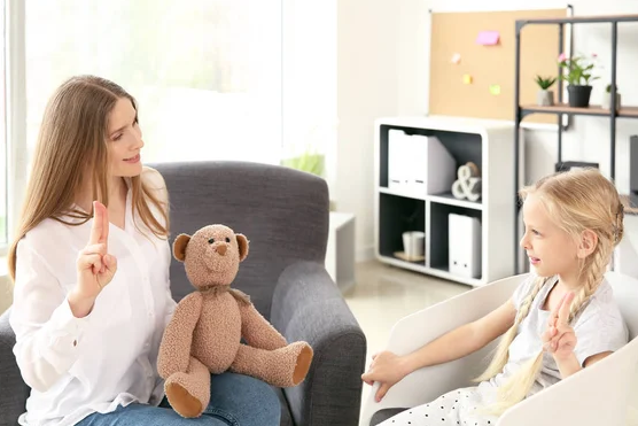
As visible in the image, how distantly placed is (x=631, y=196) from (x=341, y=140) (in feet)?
5.18

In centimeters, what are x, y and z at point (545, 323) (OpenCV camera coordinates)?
(46, 22, 184)

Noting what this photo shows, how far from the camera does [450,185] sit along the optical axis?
182 inches

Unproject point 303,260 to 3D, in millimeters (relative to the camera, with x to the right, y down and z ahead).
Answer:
(-41, 124, 2402)

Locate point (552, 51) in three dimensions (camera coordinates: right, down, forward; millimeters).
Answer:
(1081, -749, 4208)

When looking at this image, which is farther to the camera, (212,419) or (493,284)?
(493,284)

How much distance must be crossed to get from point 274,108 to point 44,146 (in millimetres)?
3088

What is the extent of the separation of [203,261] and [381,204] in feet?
9.86

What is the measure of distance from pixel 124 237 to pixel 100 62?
2.28 metres

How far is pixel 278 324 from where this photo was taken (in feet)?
7.49

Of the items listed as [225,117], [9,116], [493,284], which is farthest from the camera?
[225,117]

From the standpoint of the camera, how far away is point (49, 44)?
12.3ft

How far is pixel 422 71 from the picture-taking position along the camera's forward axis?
4863mm

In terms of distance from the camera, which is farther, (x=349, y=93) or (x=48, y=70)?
(x=349, y=93)

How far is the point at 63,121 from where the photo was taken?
1.74m

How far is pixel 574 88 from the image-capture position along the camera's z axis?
3.88m

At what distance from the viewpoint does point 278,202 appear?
241 cm

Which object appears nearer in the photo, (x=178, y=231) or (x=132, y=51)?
(x=178, y=231)

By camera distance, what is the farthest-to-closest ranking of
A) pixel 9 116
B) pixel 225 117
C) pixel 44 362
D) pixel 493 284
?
pixel 225 117 > pixel 9 116 > pixel 493 284 > pixel 44 362

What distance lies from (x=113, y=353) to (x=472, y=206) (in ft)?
9.22

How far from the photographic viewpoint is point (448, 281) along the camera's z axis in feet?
14.7

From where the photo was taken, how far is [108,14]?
392cm

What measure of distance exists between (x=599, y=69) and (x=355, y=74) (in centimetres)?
129
